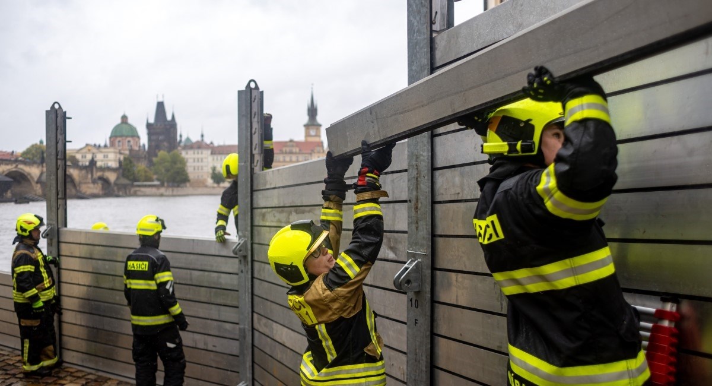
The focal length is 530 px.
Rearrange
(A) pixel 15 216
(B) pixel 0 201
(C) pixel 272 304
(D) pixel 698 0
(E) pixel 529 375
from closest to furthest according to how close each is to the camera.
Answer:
(D) pixel 698 0 < (E) pixel 529 375 < (C) pixel 272 304 < (A) pixel 15 216 < (B) pixel 0 201

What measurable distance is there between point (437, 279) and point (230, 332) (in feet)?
12.8

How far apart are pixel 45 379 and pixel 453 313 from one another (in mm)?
6840

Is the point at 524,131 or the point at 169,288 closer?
the point at 524,131

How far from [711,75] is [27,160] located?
52.7 metres

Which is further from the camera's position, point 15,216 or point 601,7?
point 15,216

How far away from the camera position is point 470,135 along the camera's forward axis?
10.00 feet

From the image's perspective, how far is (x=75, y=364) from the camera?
8125 mm

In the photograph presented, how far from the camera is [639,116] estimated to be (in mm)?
2135

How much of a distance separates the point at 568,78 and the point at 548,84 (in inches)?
2.3

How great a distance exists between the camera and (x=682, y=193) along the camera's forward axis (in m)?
1.97

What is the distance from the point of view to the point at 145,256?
19.3 feet

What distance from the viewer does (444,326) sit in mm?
3266

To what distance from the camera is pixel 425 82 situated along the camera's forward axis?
7.08ft

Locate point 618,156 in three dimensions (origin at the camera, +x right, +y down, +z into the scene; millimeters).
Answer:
(1109, -154, 2219)

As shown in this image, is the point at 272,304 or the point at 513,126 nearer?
the point at 513,126

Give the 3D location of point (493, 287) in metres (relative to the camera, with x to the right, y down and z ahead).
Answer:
(0.75, 0.52, 2.88)

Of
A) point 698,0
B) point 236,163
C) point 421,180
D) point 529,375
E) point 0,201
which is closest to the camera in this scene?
point 698,0

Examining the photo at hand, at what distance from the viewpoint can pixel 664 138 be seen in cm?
204

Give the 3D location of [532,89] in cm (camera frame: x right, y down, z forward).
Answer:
(54, -32, 162)

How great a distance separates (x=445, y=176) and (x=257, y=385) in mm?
4069

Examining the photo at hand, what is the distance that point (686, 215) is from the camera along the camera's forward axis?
1.96 metres

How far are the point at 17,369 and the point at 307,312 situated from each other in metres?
7.19
